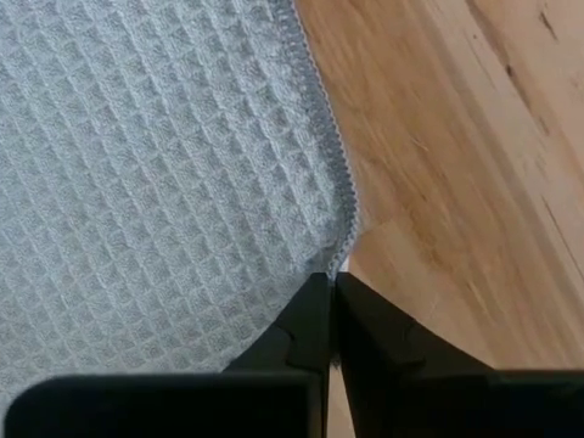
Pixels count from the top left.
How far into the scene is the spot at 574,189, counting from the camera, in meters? The depth is 0.101 m.
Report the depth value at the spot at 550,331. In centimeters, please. I'd say 10.7 cm.
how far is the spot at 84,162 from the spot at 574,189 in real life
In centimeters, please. Estimated: 13.8 cm.
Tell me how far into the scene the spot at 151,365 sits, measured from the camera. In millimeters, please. It's roughly 126 mm from the lens.
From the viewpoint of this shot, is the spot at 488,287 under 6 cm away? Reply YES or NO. NO.
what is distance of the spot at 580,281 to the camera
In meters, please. Approximately 0.104 m.
